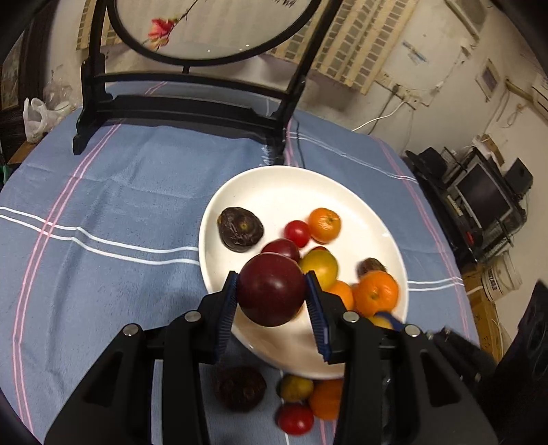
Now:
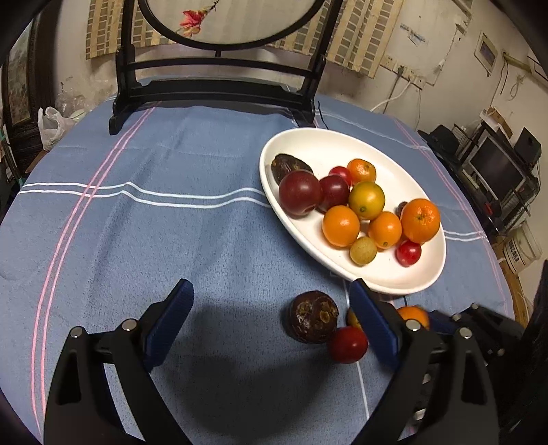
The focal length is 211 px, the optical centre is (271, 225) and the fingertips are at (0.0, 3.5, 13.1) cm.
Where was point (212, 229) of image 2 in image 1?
[151, 292]
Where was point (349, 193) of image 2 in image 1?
[299, 261]
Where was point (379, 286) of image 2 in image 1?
[310, 373]
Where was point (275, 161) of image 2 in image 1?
[220, 217]
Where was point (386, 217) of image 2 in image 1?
[337, 289]
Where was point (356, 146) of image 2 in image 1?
[326, 186]
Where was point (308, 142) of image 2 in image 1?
[269, 184]
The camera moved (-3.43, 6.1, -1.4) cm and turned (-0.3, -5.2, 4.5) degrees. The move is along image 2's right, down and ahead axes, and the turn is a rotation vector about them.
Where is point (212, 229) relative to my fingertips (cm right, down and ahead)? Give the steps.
In image 1: (151, 292)
Lens distortion: too large to triangulate
Depth ≈ 18.2 cm
Right of the camera = (x − centre x) × depth ÷ focal length = (212 − 271) × 18.2 ÷ 211 = -5.1 cm
Down from the camera = (y − centre y) × depth ÷ focal length = (229 − 225) × 18.2 ÷ 211 = 0.3 cm
From the fingertips = (right, down, depth) − fingertips = (-5.1, 0.3, 18.2) − (0.0, 3.5, 13.1) = (-5.1, -3.2, 5.1) cm
Between the fingers? no
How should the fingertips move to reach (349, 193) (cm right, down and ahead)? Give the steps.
In image 1: (299, 261)
Lens distortion: small
Without the rotation = (299, 261) rotated by (0.3, 5.2, -4.5) degrees = (321, 257)
Shift in y = 257 − 193 = 64 px
Pixels from centre = 257 − 225 = 32 px
Depth = (focal length × move down − pixels from centre × move ahead) ÷ shift = (211 × 6.1 − 32 × (-1.4)) ÷ 64 = (1287.1 − (-44.8)) ÷ 64 = 1331.9 ÷ 64 = 20.8 cm
Right of the camera ≈ 8.2 cm
Down from the camera ≈ -3.4 cm
From the fingertips = (right, down, depth) − fingertips = (8.2, -3.4, 20.8) − (0.0, 3.5, 13.1) = (8.2, -6.9, 7.7) cm
Between the fingers? no
